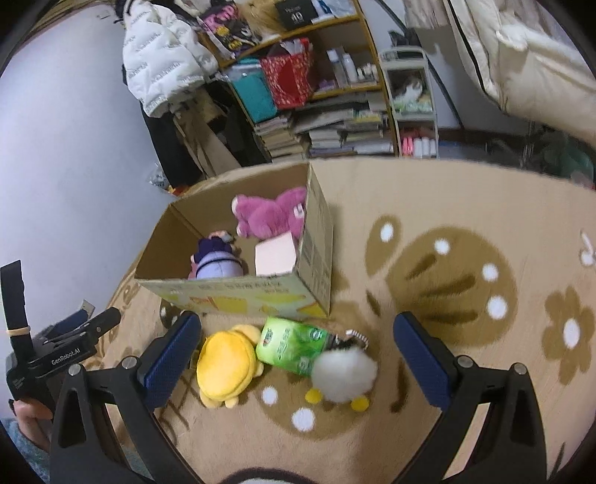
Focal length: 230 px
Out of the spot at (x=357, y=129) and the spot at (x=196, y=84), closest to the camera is the spot at (x=196, y=84).
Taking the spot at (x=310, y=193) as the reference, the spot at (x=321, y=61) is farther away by 22.6 in.
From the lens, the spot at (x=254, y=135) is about 43.7 in away.
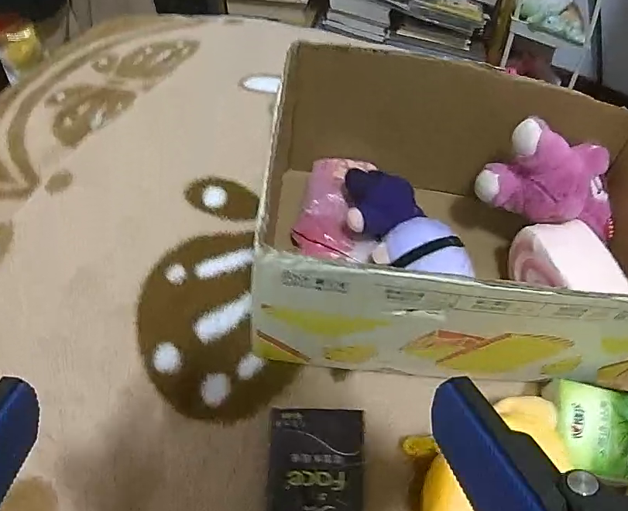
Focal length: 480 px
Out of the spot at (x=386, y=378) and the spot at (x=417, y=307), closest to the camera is the spot at (x=417, y=307).
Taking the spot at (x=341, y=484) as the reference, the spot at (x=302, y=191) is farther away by 4.5 in.
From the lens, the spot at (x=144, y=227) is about 11.8 in away.
